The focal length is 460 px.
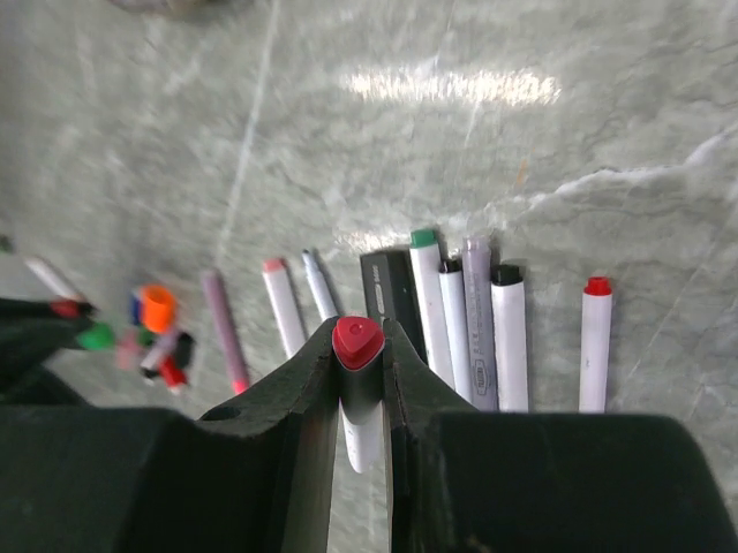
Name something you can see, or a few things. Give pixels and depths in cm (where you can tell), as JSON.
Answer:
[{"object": "white pen", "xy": [360, 436]}, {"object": "red-capped pen", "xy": [595, 340], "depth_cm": 16.9}, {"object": "green-capped pen", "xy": [426, 294], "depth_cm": 20.3}]

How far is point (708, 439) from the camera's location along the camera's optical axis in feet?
0.531

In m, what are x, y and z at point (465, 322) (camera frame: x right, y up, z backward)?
(0.039, -0.021, -0.200)

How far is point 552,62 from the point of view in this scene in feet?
0.530

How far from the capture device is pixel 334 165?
230 mm

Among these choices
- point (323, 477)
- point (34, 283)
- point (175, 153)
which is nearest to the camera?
point (323, 477)

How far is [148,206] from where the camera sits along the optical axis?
0.343 meters

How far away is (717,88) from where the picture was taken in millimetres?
137

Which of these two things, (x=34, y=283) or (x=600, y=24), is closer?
(x=600, y=24)

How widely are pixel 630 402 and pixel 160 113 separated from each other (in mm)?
320

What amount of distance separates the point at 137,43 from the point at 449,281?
0.888ft

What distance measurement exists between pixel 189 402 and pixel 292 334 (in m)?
0.173

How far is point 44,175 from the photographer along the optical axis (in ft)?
1.454

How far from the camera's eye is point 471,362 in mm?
199

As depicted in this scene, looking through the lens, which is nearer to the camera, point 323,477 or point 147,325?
point 323,477

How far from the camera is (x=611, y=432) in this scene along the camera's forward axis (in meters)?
0.033

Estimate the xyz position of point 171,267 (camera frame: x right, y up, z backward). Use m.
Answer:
(-0.158, 0.005, -0.346)

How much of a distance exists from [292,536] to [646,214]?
0.491ft
